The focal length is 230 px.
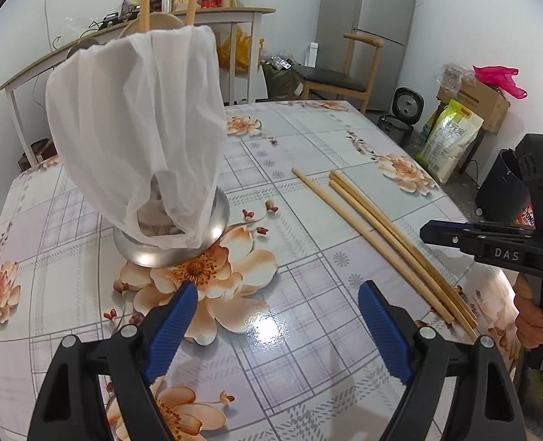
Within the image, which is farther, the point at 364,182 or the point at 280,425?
the point at 364,182

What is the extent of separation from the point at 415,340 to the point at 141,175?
144 millimetres

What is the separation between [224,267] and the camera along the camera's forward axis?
180mm

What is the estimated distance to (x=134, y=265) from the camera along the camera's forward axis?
0.172 metres

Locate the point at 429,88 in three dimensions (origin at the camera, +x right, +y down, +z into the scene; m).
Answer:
(1.312, -1.119, 1.393)

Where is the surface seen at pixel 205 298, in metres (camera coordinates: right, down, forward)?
(-0.049, 0.057, 0.161)

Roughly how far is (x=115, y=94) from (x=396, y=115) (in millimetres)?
1847

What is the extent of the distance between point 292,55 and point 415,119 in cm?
121.7

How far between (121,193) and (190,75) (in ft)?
0.249

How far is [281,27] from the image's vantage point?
1531mm

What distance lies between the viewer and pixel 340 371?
5.04 inches

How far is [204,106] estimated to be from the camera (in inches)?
4.59

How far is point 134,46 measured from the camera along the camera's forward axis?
7.0 centimetres

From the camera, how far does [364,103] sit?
1017 millimetres

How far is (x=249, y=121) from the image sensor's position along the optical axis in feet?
1.183

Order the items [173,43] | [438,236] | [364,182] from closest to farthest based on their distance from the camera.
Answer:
[173,43], [438,236], [364,182]

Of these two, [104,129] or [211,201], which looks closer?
[104,129]

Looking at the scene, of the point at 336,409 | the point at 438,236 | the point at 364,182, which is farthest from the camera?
the point at 364,182

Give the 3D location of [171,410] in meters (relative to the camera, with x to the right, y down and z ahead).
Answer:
(-0.064, 0.119, 0.101)

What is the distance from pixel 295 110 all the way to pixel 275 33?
1.830 m

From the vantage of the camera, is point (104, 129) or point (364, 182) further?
point (364, 182)

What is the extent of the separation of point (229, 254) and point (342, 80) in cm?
114.6

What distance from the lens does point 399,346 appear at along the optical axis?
6.5 centimetres
